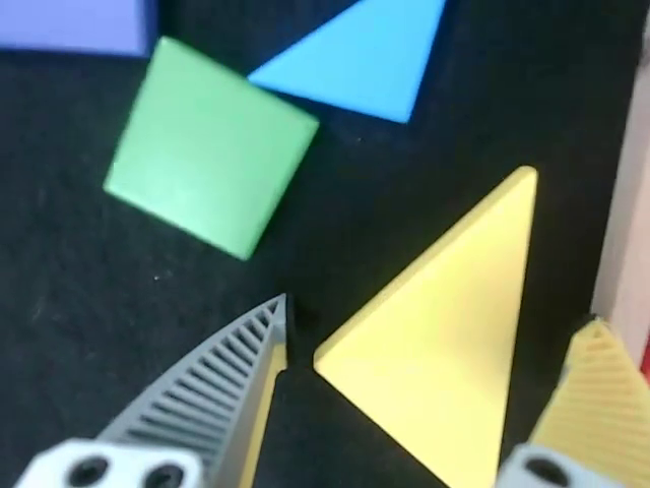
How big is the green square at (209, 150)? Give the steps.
True span: about 3.4 cm
Edges: (132, 111), (284, 188)
Span in pixels = sqrt((284 - 132)^2 + (188 - 111)^2) = 170 px
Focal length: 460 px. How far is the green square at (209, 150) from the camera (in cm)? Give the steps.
Depth = focal length * true span / span in pixels = 460 * 3.4 / 170 = 9.2 cm
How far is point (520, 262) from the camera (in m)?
0.107
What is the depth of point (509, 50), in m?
0.096
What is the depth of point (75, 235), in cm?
11.1
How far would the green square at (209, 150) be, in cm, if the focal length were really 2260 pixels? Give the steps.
Depth = focal length * true span / span in pixels = 2260 * 3.4 / 170 = 45.2 cm
